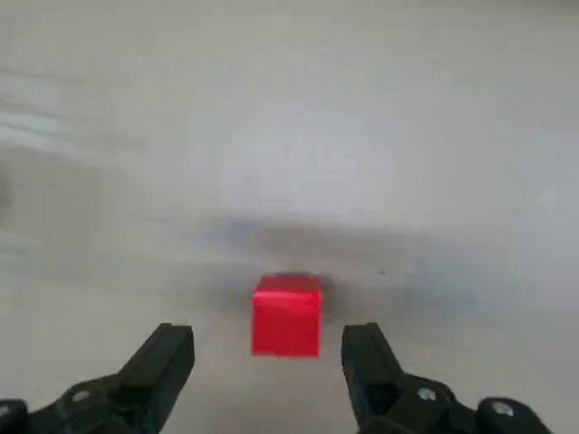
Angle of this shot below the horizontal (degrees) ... 86 deg
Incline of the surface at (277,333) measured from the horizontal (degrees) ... 3 deg
